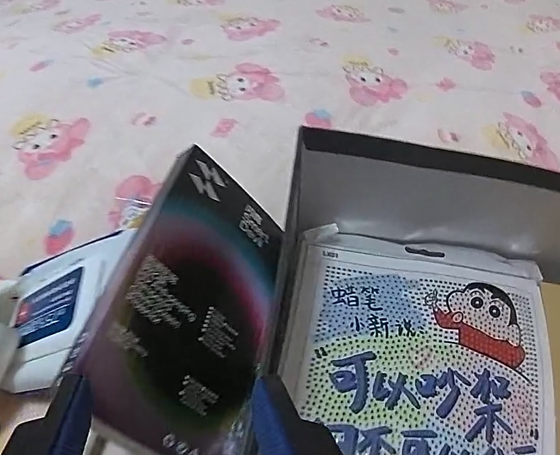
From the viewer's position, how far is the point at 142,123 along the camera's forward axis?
40.0 centimetres

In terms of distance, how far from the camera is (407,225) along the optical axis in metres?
0.29

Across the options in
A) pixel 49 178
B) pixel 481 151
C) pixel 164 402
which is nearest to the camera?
pixel 164 402

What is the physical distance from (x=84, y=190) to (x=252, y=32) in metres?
0.34

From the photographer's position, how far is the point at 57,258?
0.27 m

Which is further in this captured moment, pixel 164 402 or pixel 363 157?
pixel 363 157

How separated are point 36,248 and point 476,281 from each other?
0.32 meters

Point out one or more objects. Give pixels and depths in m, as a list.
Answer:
- open black storage box (496, 204): 0.264 m
- flat purple-black box (181, 331): 0.208 m
- cartoon printed sheet (423, 373): 0.220 m
- pink patterned blanket (175, 31): 0.550 m

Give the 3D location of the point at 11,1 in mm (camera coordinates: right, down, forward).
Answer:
(-554, -532, 747)

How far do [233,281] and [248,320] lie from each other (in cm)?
2.4

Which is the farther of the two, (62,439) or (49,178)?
(49,178)

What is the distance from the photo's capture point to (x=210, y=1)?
0.64 meters

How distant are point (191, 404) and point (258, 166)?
0.710ft

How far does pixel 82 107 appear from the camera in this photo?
42.0 cm

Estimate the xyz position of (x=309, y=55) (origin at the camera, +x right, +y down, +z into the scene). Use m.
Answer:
(0.045, -0.208, 0.506)

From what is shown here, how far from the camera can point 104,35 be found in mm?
543

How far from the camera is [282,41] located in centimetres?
53.0

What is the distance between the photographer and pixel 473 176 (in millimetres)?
253
